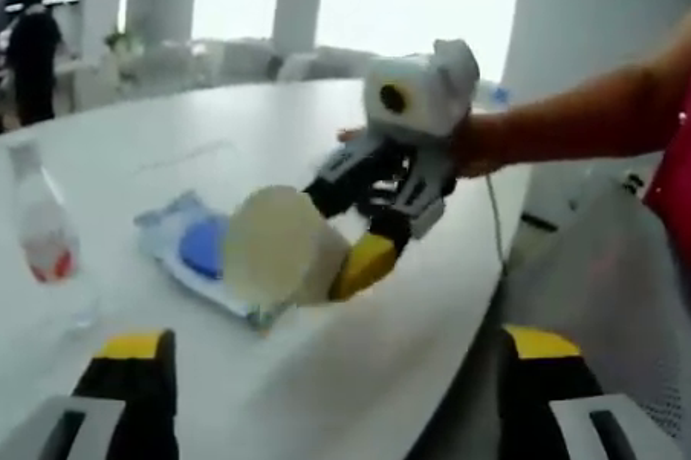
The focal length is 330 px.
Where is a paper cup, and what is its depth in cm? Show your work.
Pixel: (285, 254)
Edge pixels: (286, 187), (286, 301)
Apparent span = 301 − 187 = 114 px
Real span ≈ 6.3 cm
Depth = focal length × real span / apparent span = 330 × 6.3 / 114 = 18.2 cm
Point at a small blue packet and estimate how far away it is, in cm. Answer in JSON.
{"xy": [179, 234], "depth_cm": 35.2}
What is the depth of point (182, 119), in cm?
81.0
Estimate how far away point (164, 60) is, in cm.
213.3
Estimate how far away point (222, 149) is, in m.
0.638
